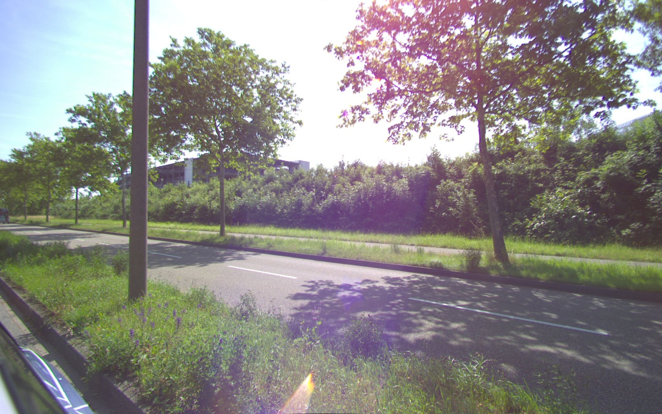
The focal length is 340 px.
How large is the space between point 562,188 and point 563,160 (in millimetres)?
3302

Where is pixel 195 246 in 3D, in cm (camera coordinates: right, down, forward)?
(-664, 199, 1749)

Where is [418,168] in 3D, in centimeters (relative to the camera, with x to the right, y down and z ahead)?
(694, -277, 2594)

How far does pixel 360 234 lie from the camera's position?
22820 mm

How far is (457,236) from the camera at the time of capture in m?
19.9

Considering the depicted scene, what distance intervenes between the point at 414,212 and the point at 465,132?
37.0ft

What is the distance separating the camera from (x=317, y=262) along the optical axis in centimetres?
1150

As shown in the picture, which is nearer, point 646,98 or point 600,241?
point 646,98

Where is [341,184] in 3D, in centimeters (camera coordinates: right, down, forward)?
(145, -192, 3118)

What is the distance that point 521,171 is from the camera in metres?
21.6

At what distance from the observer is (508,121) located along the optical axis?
12832 mm

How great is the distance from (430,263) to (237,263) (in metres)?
6.07

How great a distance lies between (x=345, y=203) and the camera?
27803 millimetres

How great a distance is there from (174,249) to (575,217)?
742 inches

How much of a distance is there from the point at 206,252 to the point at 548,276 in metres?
12.3

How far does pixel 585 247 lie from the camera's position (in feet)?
51.6

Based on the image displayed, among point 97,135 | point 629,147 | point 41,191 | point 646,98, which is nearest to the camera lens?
point 646,98

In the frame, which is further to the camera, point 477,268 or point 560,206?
point 560,206

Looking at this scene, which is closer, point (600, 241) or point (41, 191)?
point (600, 241)

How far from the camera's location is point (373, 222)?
24288 millimetres

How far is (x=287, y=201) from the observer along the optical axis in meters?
31.1

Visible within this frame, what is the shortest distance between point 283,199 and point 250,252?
17.7 m

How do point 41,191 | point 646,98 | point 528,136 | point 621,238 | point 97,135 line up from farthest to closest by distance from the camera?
point 41,191 > point 97,135 > point 621,238 > point 528,136 > point 646,98
